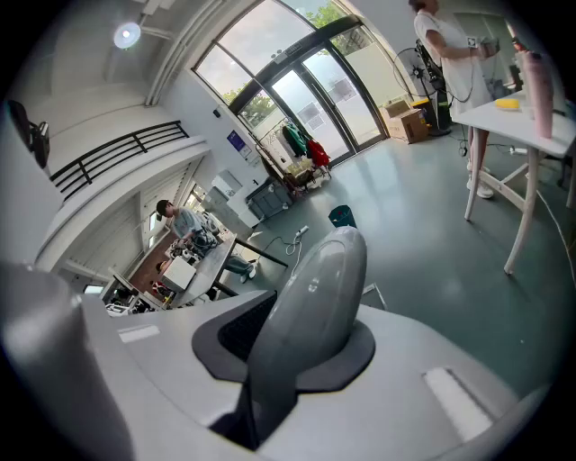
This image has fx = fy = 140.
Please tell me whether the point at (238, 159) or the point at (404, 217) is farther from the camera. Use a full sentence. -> Between the point at (238, 159) and the point at (404, 217), the greater distance from the camera belongs to the point at (238, 159).
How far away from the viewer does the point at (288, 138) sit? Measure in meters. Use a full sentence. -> From the look of it, the point at (288, 138) is 2.35 m from the camera.
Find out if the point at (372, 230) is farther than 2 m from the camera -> no
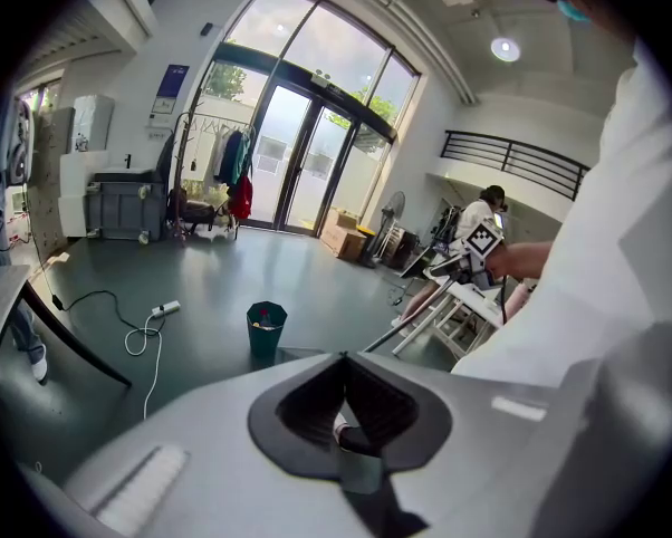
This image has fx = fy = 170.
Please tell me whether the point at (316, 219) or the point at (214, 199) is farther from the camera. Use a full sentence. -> Between the point at (316, 219) and the point at (214, 199), the greater distance from the camera belongs to the point at (316, 219).
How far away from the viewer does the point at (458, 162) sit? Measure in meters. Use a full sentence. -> From the look of it, the point at (458, 162) is 2.95 m from the camera.
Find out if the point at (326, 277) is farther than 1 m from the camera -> yes
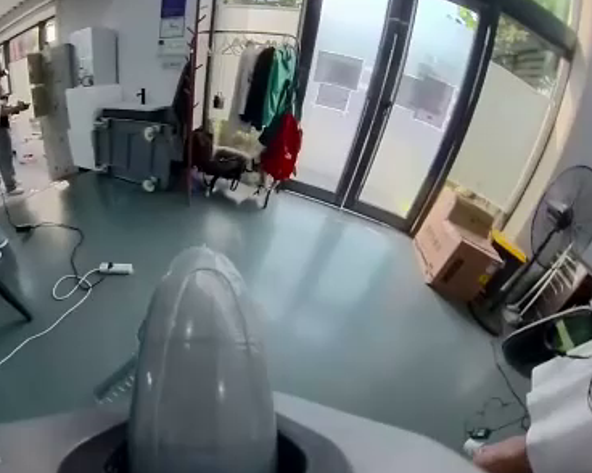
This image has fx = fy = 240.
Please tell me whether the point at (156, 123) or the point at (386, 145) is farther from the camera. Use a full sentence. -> Between the point at (156, 123) and the point at (386, 145), the greater distance from the camera belongs to the point at (386, 145).
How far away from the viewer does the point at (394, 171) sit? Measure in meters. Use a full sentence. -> From the look of it, the point at (394, 171) is 2.54 m from the camera.
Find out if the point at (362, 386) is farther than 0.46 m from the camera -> yes
